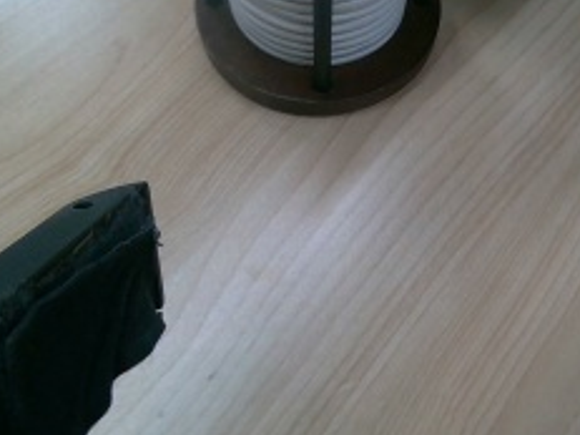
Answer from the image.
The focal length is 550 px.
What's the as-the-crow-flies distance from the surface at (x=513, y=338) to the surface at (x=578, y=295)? approx. 0.031 m
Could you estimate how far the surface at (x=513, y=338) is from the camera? approx. 0.188 m
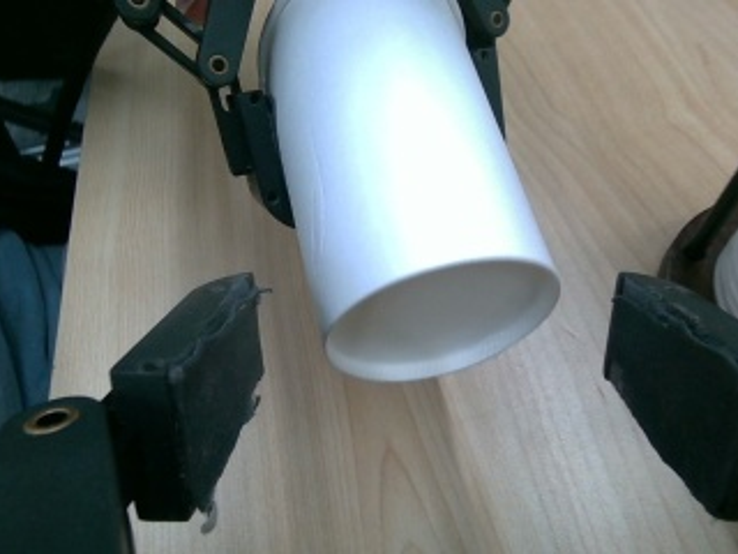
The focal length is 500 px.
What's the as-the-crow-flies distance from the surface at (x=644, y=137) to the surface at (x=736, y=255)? approx. 0.097 m
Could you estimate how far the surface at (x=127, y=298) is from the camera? approx. 0.227 m
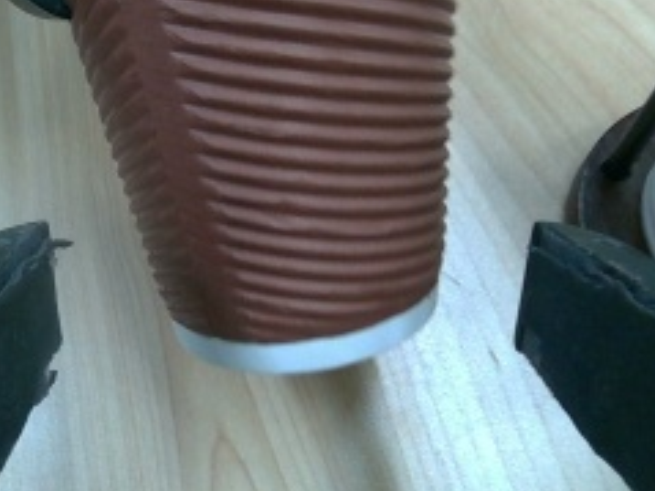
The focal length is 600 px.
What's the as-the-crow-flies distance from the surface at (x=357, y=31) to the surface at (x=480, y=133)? approx. 0.130 m
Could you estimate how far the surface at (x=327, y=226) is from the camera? approx. 0.103 m
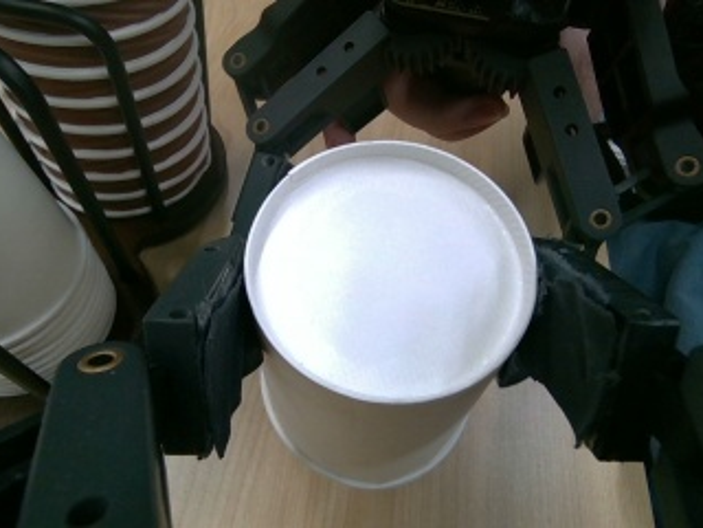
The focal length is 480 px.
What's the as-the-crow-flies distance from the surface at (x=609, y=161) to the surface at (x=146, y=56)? approx. 0.168 m
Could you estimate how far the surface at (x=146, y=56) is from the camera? approx. 0.184 m
